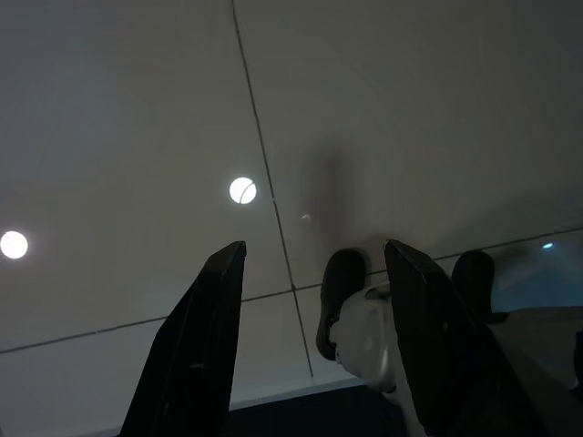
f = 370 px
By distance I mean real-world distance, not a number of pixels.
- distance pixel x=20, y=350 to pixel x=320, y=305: 501 millimeters
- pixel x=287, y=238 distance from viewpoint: 614 millimeters
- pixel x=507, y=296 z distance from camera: 646 millimeters
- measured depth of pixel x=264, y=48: 583 millimeters
